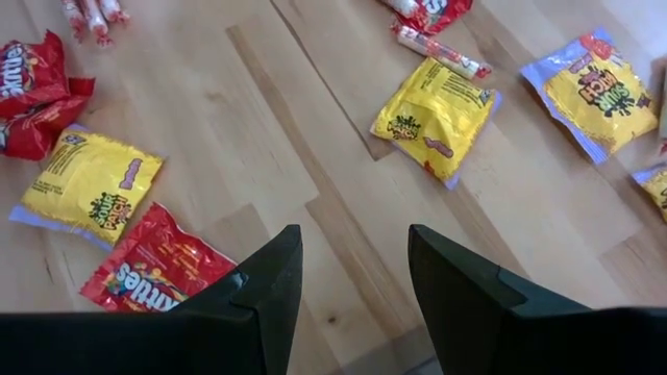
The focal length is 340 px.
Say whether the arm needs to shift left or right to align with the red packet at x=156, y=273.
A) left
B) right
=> A
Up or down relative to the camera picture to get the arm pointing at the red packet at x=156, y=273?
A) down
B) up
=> A
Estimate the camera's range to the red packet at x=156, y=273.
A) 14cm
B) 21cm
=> B
